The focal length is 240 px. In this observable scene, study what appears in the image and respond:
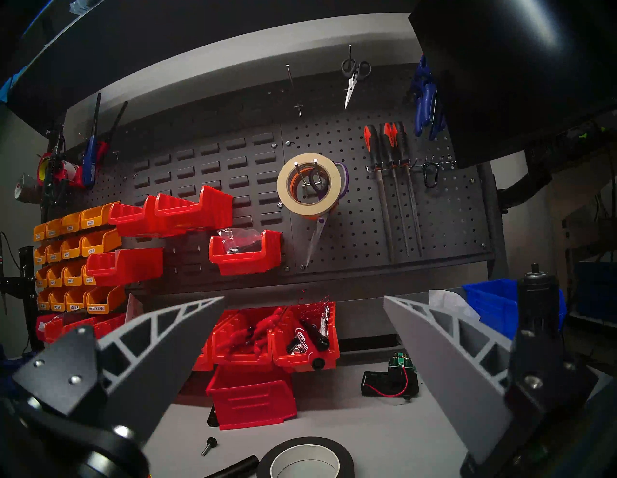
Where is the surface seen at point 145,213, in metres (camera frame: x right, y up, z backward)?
(-0.306, 0.045, -0.426)

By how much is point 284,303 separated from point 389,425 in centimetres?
32.5

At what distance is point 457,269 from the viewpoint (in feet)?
1.75

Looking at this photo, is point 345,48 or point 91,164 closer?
point 91,164

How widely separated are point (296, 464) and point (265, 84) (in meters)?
0.77

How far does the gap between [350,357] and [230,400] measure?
12.61 inches

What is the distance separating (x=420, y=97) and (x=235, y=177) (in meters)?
0.47

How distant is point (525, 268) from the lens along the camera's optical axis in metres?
0.56

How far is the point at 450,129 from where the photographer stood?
391mm

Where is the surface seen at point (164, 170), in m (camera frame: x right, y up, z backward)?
(-0.381, 0.181, -0.605)

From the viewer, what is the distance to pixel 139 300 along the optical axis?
1.964 ft

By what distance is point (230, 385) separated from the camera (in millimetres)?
385

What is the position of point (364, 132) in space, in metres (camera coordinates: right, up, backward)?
(0.138, 0.241, -0.524)

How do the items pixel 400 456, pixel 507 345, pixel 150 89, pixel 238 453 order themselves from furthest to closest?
pixel 150 89
pixel 238 453
pixel 400 456
pixel 507 345

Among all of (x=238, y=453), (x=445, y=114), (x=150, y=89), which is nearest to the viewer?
(x=238, y=453)

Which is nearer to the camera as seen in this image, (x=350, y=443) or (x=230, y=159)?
(x=350, y=443)

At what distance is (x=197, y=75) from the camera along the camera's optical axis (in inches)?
28.96

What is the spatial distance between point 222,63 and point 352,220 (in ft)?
2.31

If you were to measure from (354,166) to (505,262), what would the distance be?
42.4 centimetres

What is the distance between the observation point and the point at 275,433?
12.62 inches

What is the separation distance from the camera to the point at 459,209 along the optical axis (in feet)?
1.66

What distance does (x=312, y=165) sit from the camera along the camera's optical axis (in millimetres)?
430

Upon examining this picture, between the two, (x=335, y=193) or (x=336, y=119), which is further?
(x=336, y=119)
